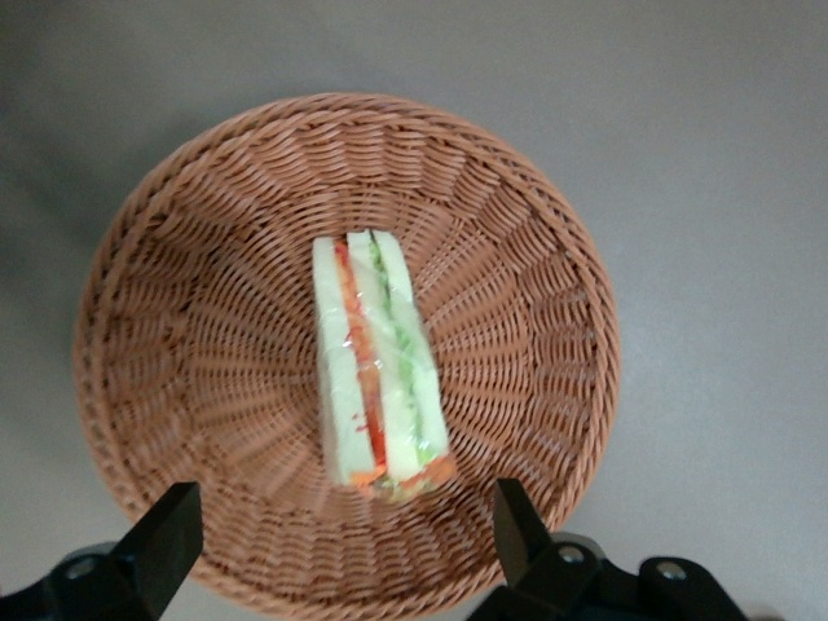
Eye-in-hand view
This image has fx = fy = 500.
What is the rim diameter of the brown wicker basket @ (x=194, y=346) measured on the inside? 0.273 metres
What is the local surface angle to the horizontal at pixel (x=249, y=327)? 3°
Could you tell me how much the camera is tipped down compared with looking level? 82°
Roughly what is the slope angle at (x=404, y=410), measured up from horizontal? 50°
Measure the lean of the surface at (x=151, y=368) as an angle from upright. 30°
